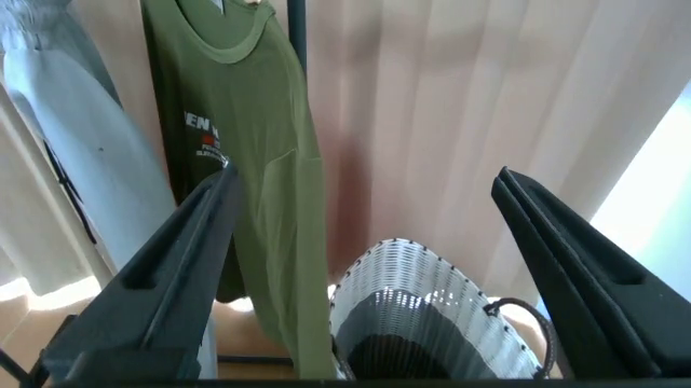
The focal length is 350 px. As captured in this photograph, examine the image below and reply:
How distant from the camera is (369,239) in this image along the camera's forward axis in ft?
3.136

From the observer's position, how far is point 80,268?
2.953 ft

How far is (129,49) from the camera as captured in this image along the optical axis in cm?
54.4

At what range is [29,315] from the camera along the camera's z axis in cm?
89.5

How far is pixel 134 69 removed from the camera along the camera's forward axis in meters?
0.562
